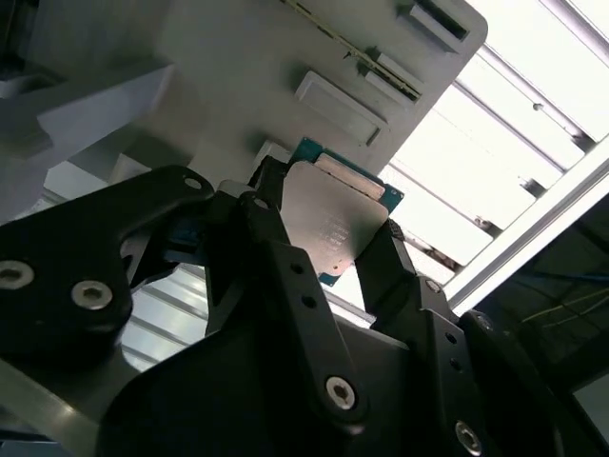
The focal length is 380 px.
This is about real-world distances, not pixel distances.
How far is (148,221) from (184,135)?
0.17 metres

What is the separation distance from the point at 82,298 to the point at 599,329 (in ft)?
5.72

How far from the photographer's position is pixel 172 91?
0.741ft

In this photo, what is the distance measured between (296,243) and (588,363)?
1457 mm

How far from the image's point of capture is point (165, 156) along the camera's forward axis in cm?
24.5

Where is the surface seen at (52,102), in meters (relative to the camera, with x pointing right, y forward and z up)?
(-0.084, 0.125, 0.042)

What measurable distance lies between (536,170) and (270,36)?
19.4 centimetres

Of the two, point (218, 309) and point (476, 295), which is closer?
point (218, 309)

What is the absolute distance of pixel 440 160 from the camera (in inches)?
9.83

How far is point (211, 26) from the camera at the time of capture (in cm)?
20.8

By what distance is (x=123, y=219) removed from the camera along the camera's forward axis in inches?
3.26

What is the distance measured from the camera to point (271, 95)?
0.739 feet

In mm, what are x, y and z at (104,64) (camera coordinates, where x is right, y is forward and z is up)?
(-117, 220, 95)

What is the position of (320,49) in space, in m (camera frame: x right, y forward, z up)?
(0.010, 0.212, 0.100)

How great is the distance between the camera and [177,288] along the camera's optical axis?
1.017 ft

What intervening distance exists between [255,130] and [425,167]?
0.12 m

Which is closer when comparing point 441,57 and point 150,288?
point 441,57

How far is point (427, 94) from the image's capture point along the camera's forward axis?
222 mm

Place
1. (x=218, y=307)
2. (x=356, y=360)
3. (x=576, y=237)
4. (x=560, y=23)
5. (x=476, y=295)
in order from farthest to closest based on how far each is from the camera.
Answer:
1. (x=576, y=237)
2. (x=476, y=295)
3. (x=560, y=23)
4. (x=218, y=307)
5. (x=356, y=360)

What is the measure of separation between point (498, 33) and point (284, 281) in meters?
0.21

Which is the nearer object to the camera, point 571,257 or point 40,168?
point 40,168

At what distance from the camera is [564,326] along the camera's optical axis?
1.35 meters

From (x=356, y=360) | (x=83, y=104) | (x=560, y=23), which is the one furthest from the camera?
(x=560, y=23)
